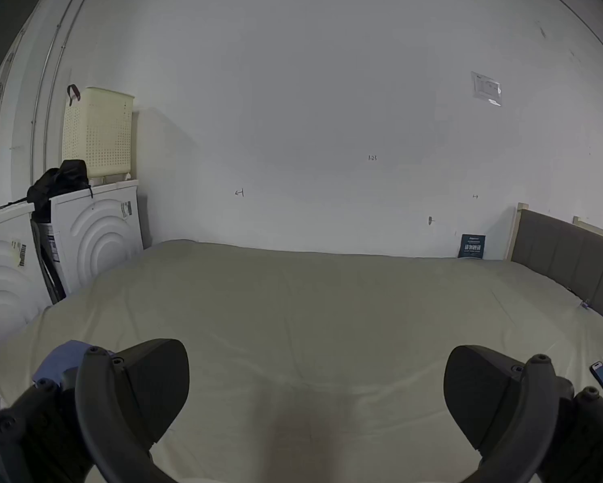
Distance from camera: which is greater, the spot at pixel column 299, row 360 or the spot at pixel column 213, row 105?
Answer:
spot at pixel column 213, row 105
Distance from camera: which is greater, the spot at pixel column 465, row 59 or the spot at pixel column 137, row 158?
Answer:
spot at pixel column 137, row 158
Distance from camera: which is greater, the spot at pixel column 448, row 104 or the spot at pixel column 236, row 296?
Answer:
spot at pixel column 448, row 104
How far does the camera sit from the spot at pixel column 171, row 201 (mm)? No need to be exact. Leave out the unit.
Answer:
1169
Tell me how far it is between the spot at pixel column 448, row 104 and the spot at pixel column 137, row 158. (in mm) No need to be exact. Leave out the unit.
Answer:
1764
